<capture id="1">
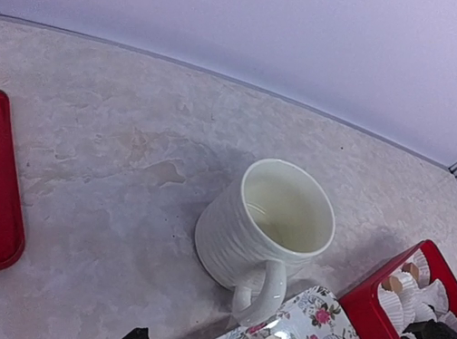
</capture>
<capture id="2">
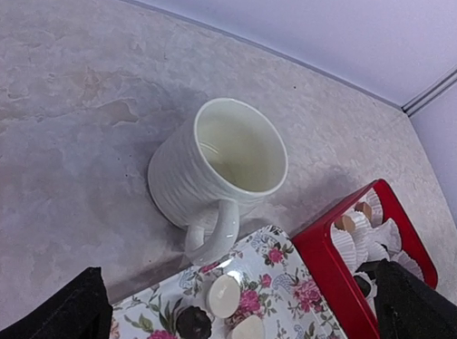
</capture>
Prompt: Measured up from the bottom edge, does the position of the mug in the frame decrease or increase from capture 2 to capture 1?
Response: decrease

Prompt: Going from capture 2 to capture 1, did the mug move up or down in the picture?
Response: down

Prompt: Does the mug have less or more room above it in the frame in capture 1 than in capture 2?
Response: more

